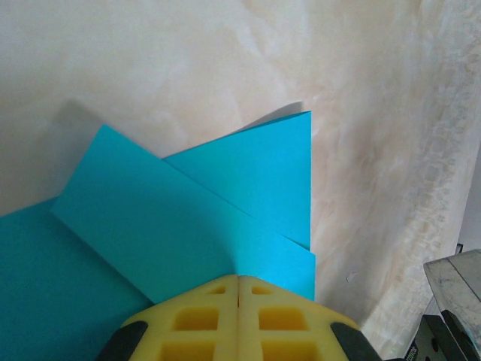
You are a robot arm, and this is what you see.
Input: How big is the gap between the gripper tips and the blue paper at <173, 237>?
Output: Looks like 0.034 m.
